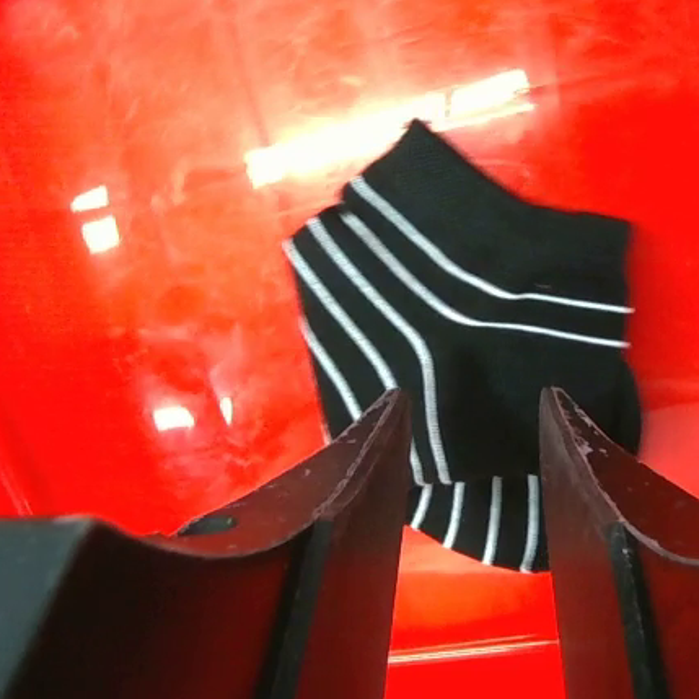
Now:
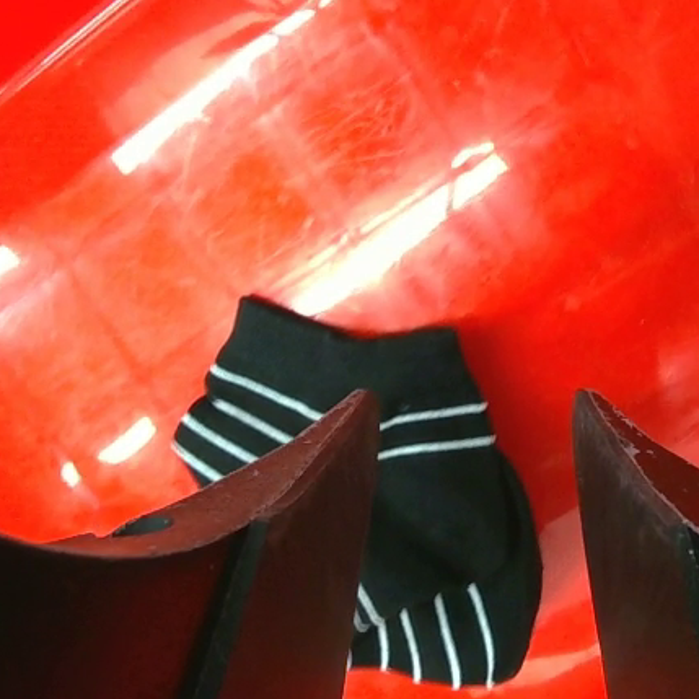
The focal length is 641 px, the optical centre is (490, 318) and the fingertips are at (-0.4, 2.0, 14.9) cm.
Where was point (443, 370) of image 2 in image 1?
[600, 263]
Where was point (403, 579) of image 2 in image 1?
[480, 450]
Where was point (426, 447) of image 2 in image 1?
[555, 331]
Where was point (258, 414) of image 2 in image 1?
[386, 244]
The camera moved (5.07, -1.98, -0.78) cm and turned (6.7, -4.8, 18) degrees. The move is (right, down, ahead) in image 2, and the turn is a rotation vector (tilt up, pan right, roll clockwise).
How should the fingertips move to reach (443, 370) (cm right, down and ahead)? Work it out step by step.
In image 1: (600, 263)
Lens distortion: small
With the camera's turn undone = (600, 263) rotated by (-6.7, 4.8, -18) degrees = (643, 297)
Shift in x = 643 - 443 = 200 px
Pixels from centre = 643 - 490 = 153 px
Depth = (focal length * move right - pixels from centre * move ahead) / shift = (641 * 5.07 - 153 * (-0.78)) / 200 = (3249.87 - (-119.34)) / 200 = 3369.21 / 200 = 16.8 cm
Right of the camera = (x - centre x) * depth / focal length = (443 - 490) * 16.8 / 641 = -1.2 cm
Down from the camera = (y - centre y) * depth / focal length = (370 - 318) * 16.8 / 641 = 1.4 cm
Offset = (right, down, depth) - fingertips = (-1.2, 1.4, 16.8) - (-0.4, 2.0, 14.9) = (-0.8, -0.6, 1.9) cm
Would closing now pinch that exact spot? no
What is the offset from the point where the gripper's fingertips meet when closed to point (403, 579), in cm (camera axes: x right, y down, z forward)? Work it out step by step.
In image 1: (480, 450)
Lens distortion: small
With the camera's turn undone = (480, 450) rotated by (-6.7, 4.8, -18) degrees = (588, 518)
Shift in x = 588 - 403 = 185 px
Pixels from centre = 588 - 490 = 98 px
Depth = (focal length * move right - pixels from centre * move ahead) / shift = (641 * 5.07 - 98 * (-0.78)) / 185 = (3249.87 - (-76.44)) / 185 = 3326.31 / 185 = 18.0 cm
Right of the camera = (x - centre x) * depth / focal length = (403 - 490) * 18.0 / 641 = -2.4 cm
Down from the camera = (y - centre y) * depth / focal length = (579 - 318) * 18.0 / 641 = 7.3 cm
Offset = (right, down, depth) - fingertips = (-2.4, 7.3, 18.0) - (-0.4, 2.0, 14.9) = (-2.0, 5.3, 3.1) cm
Would closing now pinch that exact spot? no
